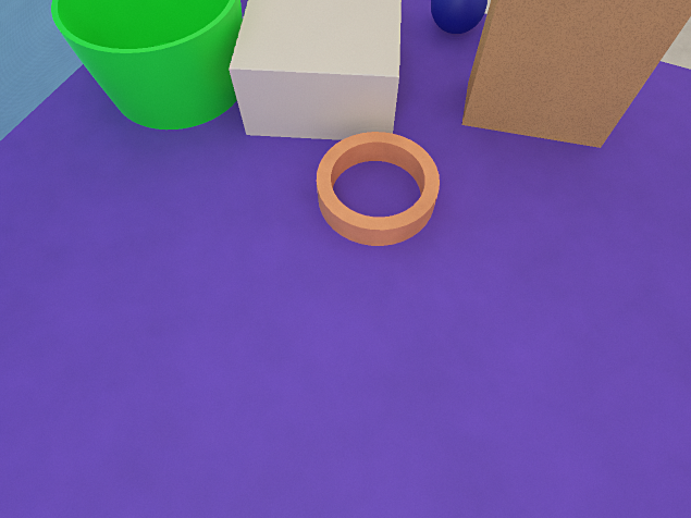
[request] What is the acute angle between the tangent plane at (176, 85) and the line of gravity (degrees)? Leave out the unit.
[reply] 6
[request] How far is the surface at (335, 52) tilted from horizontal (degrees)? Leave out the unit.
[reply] 0
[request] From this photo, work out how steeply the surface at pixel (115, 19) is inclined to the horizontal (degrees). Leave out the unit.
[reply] 83
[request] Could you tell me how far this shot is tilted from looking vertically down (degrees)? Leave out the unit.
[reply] 29
